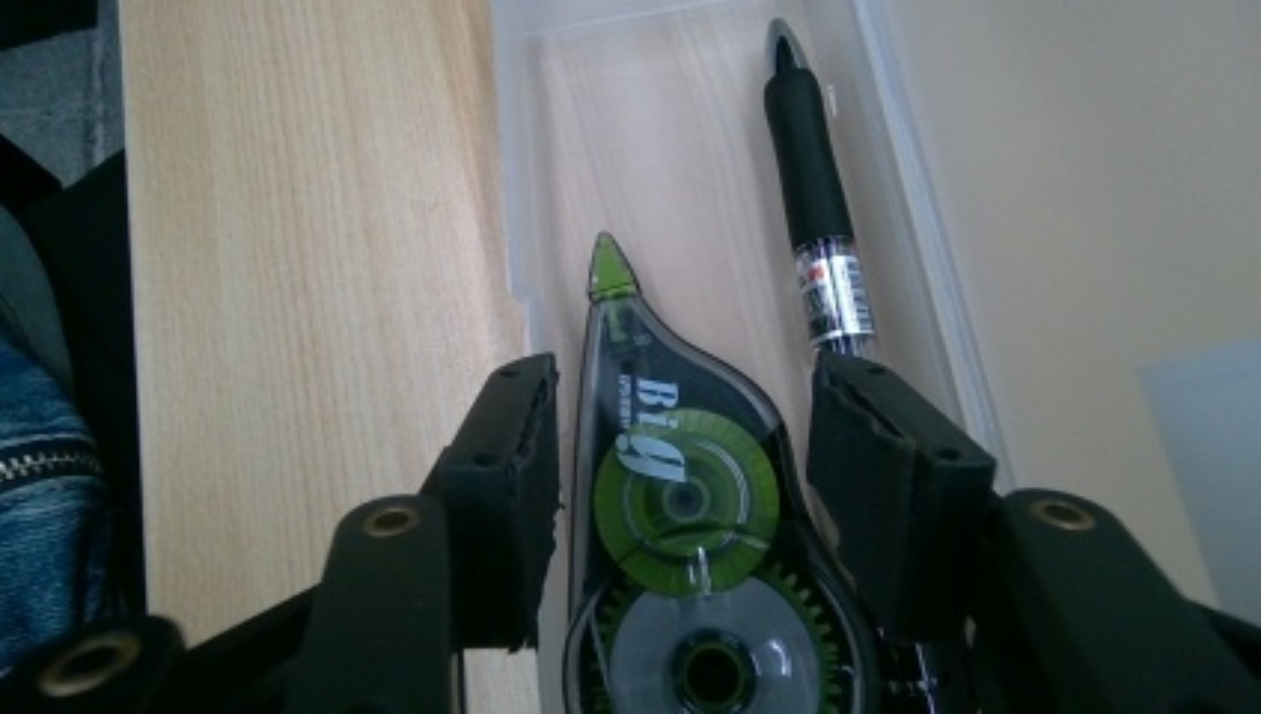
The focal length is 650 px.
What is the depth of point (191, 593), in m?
0.127
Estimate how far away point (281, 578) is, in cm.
12.6
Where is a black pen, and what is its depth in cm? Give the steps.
Pixel: (822, 230)
Opposite edges: (784, 195), (839, 184)
Size in pixels = sqrt((839 - 784)^2 + (195 - 184)^2) = 56 px
Real size: about 1.1 cm
Distance from the camera = focal length * real size / size in pixels = 650 * 1.1 / 56 = 12.8 cm
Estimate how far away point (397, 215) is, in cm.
14.5
